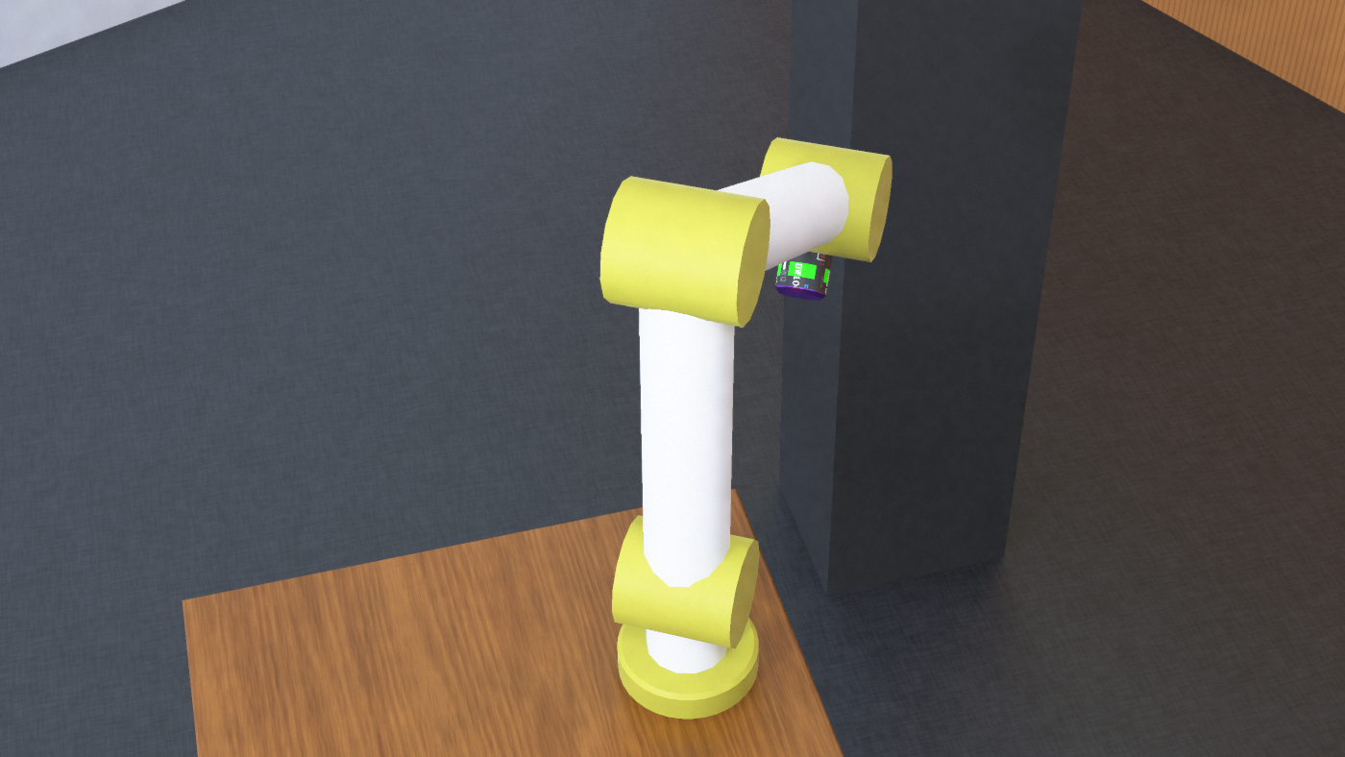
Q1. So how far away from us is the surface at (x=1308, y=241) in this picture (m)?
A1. 3.75 m.

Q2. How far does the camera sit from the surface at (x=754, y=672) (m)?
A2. 1.79 m.

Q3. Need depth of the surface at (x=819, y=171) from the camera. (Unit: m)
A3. 1.74 m.

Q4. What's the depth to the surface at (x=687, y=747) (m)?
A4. 1.75 m.

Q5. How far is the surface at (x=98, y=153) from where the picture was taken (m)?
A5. 4.04 m.

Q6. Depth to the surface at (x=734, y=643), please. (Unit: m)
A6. 1.72 m.

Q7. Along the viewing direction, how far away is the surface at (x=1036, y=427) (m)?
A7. 3.39 m.

